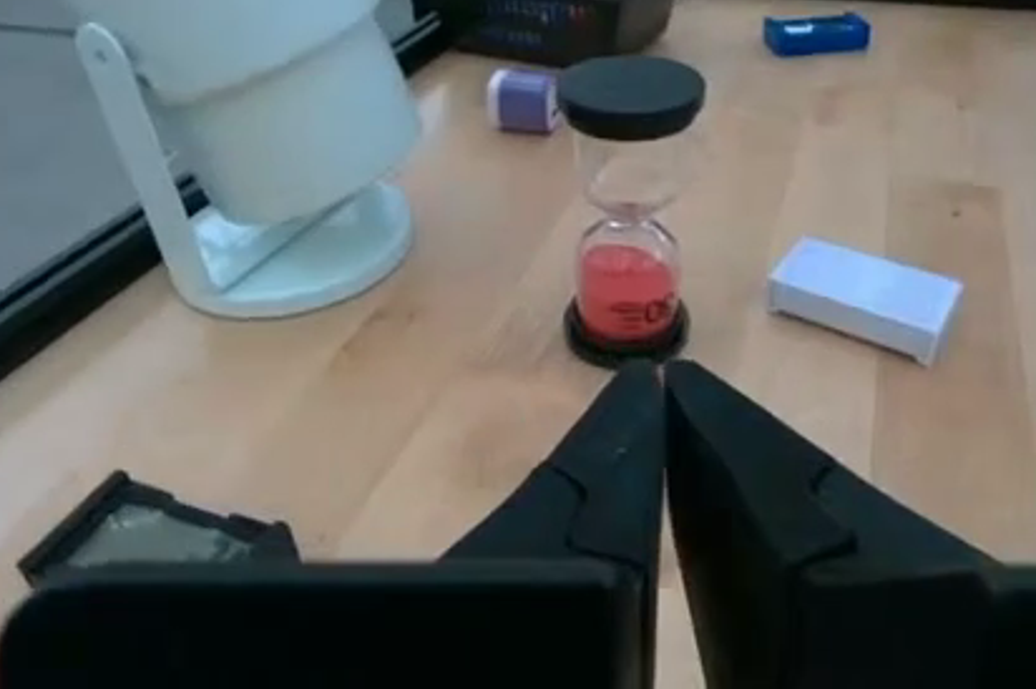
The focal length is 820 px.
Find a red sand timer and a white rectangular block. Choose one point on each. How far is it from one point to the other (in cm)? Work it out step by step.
Red sand timer: at (629, 96), depth ~ 24.0 cm
White rectangular block: at (841, 287), depth ~ 29.1 cm
Difference across the image ~ 9.8 cm
Depth difference = 29.1 - 24.0 = 5.1 cm
Distance = sqrt(difference across the image**2 + depth difference**2) = sqrt(9.8**2 + 5.1**2) = 11.0 cm
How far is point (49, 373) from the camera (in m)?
0.30
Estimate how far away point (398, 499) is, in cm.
24.1
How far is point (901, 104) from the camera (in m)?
0.46
